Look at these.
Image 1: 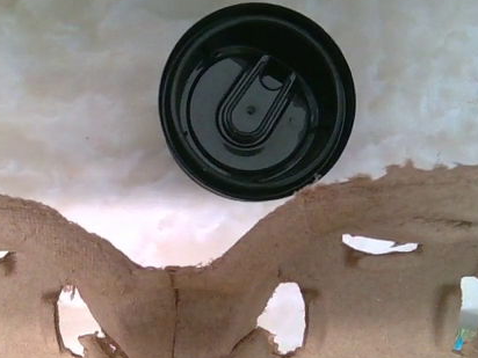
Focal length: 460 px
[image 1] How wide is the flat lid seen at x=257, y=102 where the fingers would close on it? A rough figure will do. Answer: about 89 millimeters
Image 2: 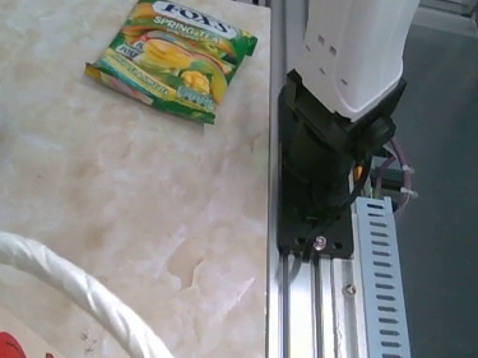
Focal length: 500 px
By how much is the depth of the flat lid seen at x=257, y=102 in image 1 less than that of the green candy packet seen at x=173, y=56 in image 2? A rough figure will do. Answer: 277 millimeters
